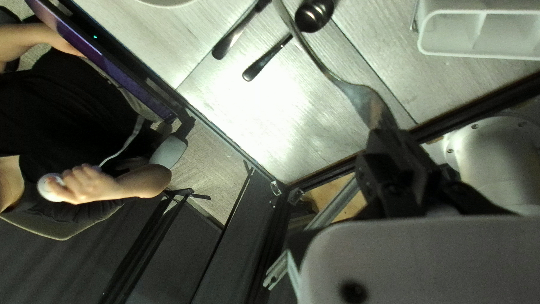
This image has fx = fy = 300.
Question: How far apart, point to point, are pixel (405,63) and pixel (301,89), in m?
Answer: approximately 0.158 m

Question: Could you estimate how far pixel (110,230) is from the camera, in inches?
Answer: approximately 86.1 in

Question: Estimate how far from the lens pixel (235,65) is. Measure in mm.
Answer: approximately 501 mm

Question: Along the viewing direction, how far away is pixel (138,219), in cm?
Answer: approximately 231.9 cm

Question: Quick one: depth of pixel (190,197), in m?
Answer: approximately 2.482 m

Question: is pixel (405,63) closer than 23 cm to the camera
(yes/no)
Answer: no

